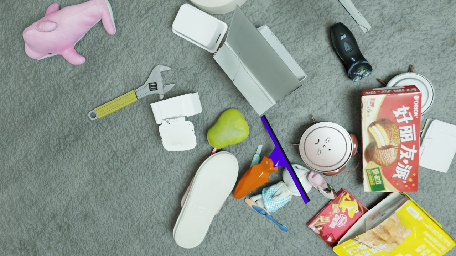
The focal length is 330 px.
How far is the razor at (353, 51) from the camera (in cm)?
74.6
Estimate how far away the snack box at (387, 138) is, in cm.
72.8
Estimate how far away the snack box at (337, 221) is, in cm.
81.9
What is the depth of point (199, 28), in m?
0.782
